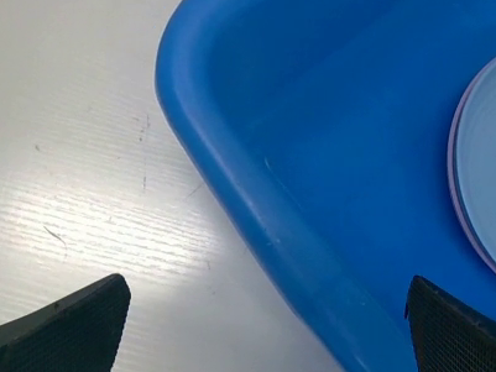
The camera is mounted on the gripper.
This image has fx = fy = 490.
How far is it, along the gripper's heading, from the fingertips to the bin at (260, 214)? 4.6 cm
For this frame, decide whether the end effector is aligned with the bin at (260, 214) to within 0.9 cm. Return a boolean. False
